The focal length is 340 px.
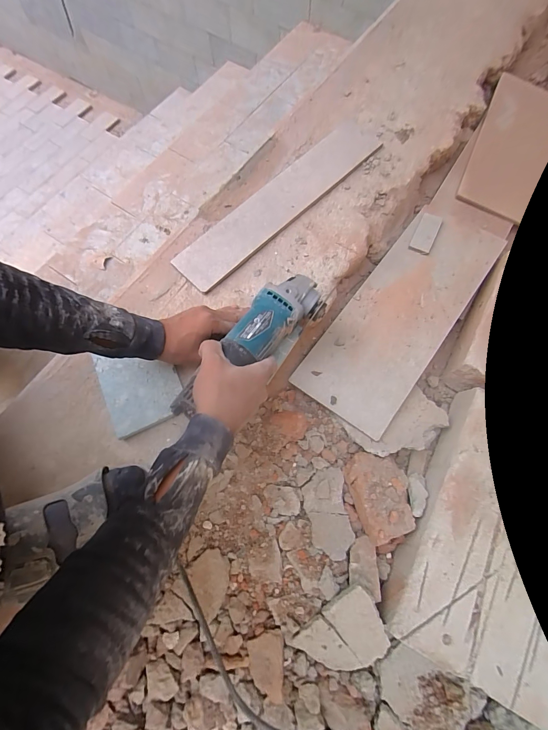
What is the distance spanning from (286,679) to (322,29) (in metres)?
1.464

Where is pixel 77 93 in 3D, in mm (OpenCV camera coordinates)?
(-1081, -1494, 1852)

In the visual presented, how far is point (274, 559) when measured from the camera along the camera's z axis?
0.443 m

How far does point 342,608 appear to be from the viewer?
402mm

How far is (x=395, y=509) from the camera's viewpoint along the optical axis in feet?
1.433

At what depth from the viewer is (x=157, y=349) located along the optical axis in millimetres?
404

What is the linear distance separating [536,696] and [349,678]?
0.647 feet

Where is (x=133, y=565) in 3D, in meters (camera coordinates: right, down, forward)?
(-0.102, 0.146, 0.246)

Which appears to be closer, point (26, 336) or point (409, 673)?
point (26, 336)

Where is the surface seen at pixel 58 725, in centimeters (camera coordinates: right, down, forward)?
(-11.8, 19.8, 18.5)

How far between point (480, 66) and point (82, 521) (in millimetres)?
1044

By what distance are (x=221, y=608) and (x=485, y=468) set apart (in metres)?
0.386

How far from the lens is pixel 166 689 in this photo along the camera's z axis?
1.273 feet

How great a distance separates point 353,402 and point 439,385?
168mm

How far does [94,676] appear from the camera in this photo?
0.669ft

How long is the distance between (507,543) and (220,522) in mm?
365

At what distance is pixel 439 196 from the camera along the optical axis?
2.100 feet

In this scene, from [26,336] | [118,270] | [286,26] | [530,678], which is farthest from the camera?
[286,26]

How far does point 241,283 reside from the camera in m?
0.523

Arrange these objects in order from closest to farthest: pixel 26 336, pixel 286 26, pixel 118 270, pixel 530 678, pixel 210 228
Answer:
pixel 26 336, pixel 530 678, pixel 210 228, pixel 118 270, pixel 286 26

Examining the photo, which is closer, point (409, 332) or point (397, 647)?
point (397, 647)

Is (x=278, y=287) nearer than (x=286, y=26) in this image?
Yes

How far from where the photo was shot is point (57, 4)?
1.486 metres
